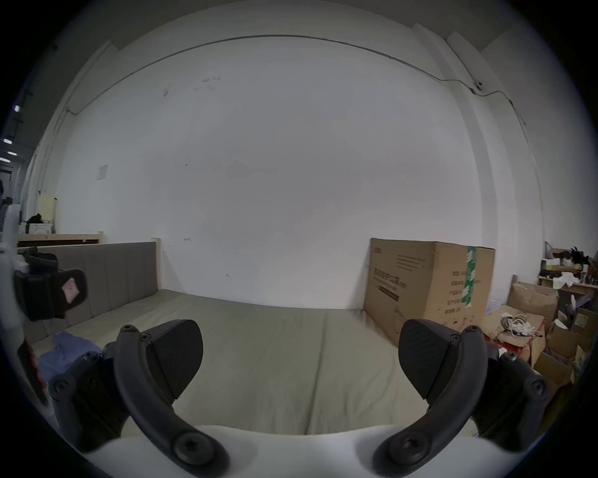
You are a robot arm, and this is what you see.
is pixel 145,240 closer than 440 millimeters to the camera no
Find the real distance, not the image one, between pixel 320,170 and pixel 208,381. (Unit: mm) approx 1223 millimeters
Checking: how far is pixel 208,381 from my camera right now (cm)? It's roughly 37.5 centimeters from the lens.
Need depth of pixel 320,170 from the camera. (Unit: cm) Maybe 110.5 centimeters.
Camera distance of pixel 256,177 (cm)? Looks like 108.8 centimeters.
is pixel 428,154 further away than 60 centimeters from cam yes
